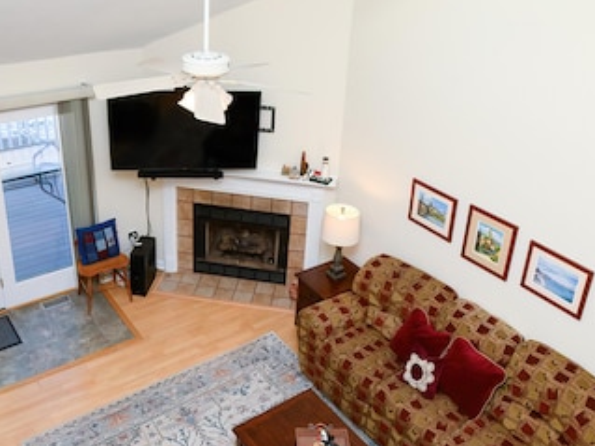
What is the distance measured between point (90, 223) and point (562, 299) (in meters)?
4.48

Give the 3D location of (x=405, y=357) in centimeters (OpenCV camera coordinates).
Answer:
(86, 107, 539)

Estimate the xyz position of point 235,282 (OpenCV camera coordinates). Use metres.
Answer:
(-0.67, 0.65, 7.36)

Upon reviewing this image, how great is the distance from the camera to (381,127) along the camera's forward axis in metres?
6.01

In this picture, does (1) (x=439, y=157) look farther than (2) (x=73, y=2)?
Yes

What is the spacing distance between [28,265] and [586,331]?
5364mm

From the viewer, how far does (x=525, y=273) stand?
16.6 feet

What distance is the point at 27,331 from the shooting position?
6432 millimetres

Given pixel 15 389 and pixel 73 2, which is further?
pixel 15 389

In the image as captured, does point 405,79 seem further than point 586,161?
Yes

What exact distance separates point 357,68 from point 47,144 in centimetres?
477

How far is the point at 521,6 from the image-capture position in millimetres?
4671

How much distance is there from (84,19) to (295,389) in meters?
3.41

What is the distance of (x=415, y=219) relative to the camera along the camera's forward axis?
5.90 meters

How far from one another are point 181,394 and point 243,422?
881 mm

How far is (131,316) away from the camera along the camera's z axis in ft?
22.0

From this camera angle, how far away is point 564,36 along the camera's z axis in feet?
14.6

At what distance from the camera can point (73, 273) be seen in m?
7.08

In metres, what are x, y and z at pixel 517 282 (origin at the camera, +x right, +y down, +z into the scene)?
(1.64, 0.45, 5.13)

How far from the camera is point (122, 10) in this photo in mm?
5168

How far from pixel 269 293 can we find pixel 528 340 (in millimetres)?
2898
